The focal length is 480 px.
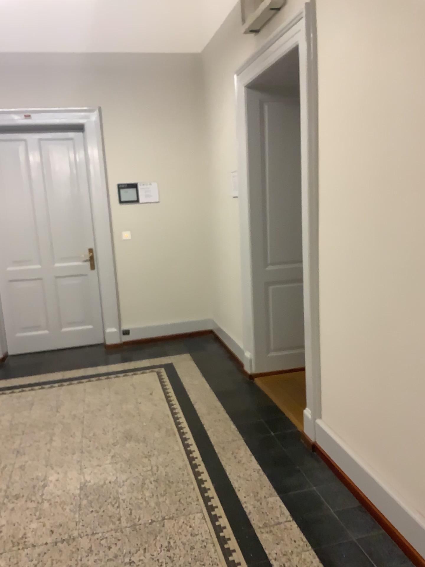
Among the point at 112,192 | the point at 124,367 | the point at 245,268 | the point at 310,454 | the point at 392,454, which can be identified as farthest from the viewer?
the point at 112,192

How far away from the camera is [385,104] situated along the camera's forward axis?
1.95 m

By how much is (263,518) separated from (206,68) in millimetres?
4076

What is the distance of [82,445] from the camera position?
9.98ft

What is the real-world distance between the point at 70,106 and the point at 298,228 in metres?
2.68

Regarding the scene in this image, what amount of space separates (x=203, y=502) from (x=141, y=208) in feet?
10.7

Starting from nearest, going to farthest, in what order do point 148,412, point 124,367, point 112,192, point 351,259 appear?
1. point 351,259
2. point 148,412
3. point 124,367
4. point 112,192

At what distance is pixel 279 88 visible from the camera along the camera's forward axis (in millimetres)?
3627

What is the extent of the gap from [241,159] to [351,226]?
1.62 metres

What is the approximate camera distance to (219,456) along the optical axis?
2.81 metres

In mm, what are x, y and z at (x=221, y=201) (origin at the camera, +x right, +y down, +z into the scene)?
(93, -716, 4496)

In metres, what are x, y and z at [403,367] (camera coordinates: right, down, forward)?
(0.79, 0.37, 1.97)

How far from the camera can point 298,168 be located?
12.3 feet

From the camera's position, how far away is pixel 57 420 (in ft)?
11.2

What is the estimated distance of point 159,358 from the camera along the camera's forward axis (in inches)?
183

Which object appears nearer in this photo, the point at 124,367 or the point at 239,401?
the point at 239,401

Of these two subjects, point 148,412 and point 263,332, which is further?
point 263,332

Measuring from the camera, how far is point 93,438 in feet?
10.2

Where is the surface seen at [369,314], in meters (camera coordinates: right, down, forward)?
(0.73, 0.17, 2.19)

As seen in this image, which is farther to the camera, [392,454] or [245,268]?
[245,268]

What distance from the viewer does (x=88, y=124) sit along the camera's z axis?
4801mm

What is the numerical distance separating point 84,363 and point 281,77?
3102 mm

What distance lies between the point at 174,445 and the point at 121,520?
2.31ft
